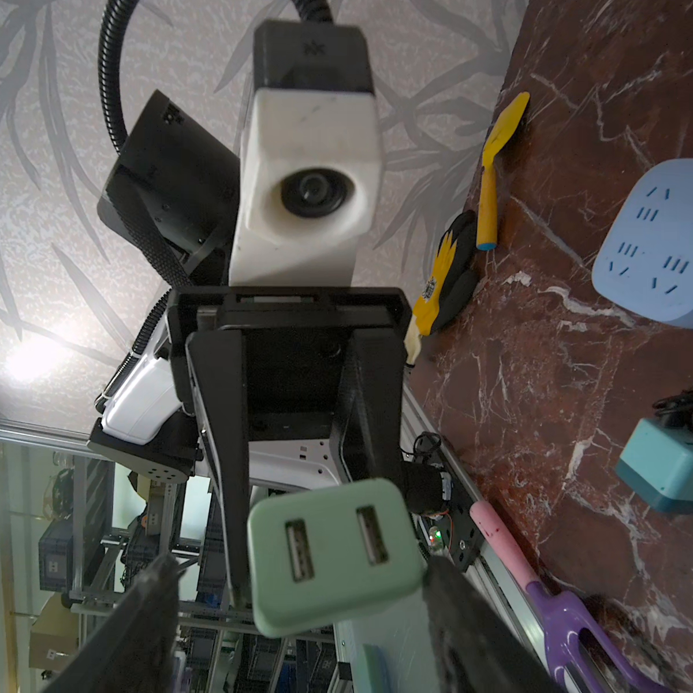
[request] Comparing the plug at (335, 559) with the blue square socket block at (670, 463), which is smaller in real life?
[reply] plug
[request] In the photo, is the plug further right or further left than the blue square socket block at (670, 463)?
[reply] left
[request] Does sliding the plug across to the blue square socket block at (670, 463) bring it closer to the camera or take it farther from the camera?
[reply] farther
